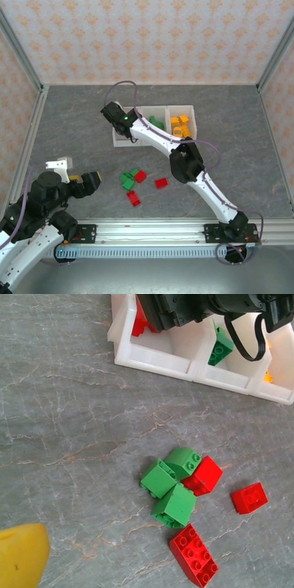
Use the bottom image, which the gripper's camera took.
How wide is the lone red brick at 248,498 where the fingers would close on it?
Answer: That'd be about 3.5 centimetres.
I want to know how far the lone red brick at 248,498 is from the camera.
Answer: About 37.1 centimetres.
